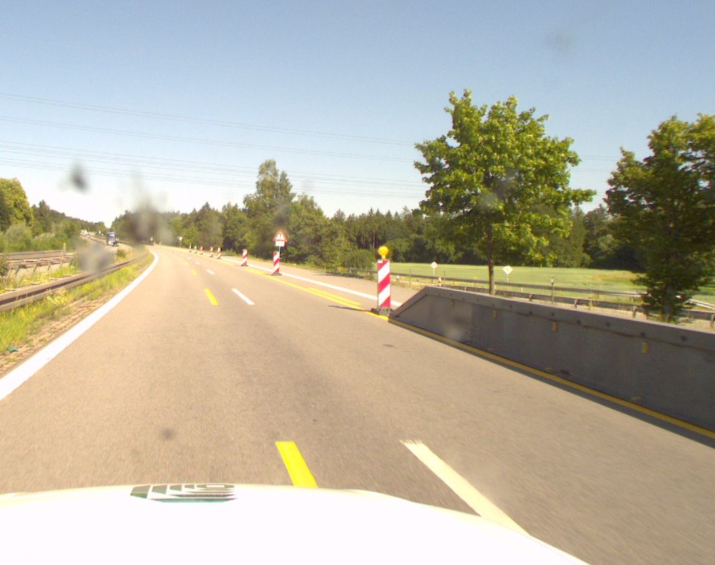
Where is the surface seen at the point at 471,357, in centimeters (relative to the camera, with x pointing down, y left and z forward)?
(93, -132, 900)

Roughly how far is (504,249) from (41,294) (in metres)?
21.2

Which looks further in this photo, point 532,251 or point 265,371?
point 532,251

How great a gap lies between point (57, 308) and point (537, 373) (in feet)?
31.7

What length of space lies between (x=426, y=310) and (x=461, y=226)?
14.7 m

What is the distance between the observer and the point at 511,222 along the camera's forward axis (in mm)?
27501

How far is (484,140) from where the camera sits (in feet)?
87.2

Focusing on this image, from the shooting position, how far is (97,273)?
2008 cm

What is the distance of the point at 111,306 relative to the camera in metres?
14.8

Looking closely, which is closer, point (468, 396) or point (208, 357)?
point (468, 396)

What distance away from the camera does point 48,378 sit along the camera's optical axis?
661 cm

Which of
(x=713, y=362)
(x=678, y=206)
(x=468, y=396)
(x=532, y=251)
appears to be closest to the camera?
(x=713, y=362)

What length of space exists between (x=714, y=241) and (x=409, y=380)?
13785 mm

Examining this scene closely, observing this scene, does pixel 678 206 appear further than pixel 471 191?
No

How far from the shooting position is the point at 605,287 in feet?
159

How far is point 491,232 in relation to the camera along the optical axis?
89.4 feet

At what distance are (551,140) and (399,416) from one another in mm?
21220

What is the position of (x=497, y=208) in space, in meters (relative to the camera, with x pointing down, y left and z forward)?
(-2.79, -4.84, 26.14)

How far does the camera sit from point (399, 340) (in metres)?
10.3

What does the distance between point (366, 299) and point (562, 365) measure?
943 cm

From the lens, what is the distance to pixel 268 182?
77189 millimetres

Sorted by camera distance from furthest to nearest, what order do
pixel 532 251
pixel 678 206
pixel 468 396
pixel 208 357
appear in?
pixel 532 251, pixel 678 206, pixel 208 357, pixel 468 396

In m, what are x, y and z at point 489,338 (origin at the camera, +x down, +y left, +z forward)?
(0.76, -1.72, 10.04)
